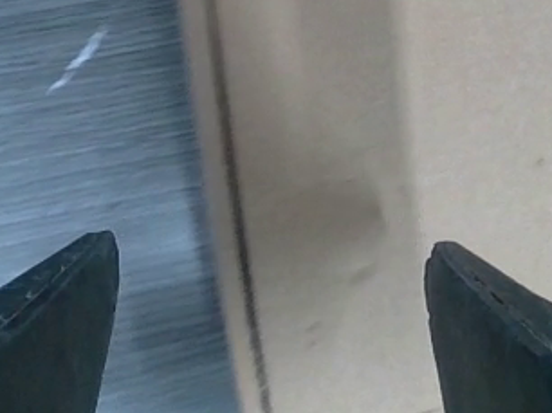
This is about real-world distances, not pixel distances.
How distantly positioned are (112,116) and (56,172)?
24mm

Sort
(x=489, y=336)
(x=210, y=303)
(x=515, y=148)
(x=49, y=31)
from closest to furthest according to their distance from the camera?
(x=489, y=336) < (x=515, y=148) < (x=49, y=31) < (x=210, y=303)

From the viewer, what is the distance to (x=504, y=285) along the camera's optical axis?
0.114m

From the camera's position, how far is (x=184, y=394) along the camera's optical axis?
0.243 metres

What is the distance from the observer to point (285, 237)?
0.534 feet

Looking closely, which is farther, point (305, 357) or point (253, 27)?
point (305, 357)

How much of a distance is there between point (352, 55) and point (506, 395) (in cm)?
8.0

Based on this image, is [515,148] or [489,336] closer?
[489,336]

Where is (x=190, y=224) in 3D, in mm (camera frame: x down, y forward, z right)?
(5, 223, -27)

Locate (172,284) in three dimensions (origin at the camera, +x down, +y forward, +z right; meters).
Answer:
(0.025, 0.229, -0.033)

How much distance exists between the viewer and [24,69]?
0.199 metres

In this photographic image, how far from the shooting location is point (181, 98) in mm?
210

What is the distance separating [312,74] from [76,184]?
94mm

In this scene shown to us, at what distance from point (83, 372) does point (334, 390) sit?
7.2 centimetres

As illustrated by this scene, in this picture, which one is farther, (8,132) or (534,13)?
(8,132)

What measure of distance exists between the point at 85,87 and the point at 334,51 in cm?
8.6

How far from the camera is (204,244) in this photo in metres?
0.227

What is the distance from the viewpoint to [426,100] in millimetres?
158

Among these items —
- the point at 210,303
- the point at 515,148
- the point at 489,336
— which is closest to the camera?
the point at 489,336

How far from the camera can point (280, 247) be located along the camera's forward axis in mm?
163

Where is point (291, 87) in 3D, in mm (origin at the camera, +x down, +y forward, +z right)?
(-26, 151, 3)

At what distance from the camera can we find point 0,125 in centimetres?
20.3
